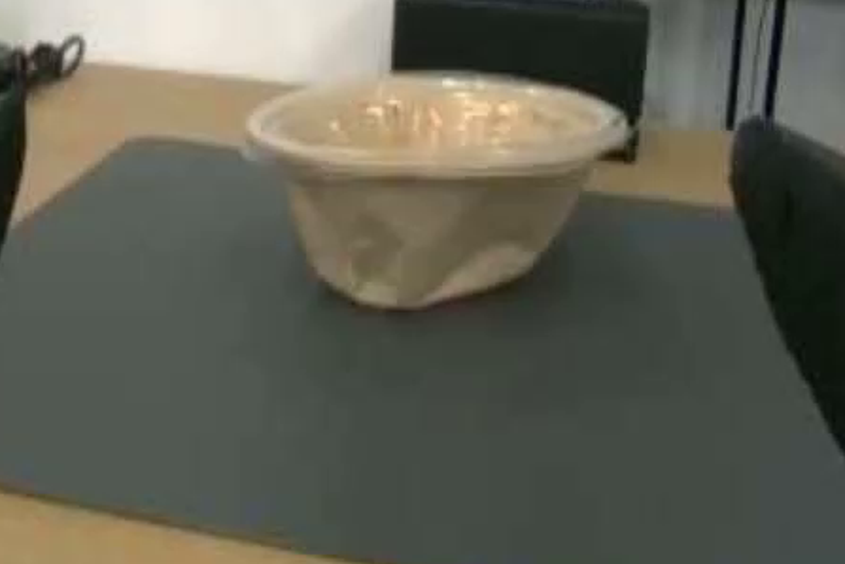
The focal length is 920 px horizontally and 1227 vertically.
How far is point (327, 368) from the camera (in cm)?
41.2
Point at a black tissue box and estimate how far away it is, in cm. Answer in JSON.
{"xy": [554, 38], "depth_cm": 71.6}
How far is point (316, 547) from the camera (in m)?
0.31
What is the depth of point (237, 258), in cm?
51.0
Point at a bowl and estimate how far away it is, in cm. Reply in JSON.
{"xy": [435, 186], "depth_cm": 41.5}
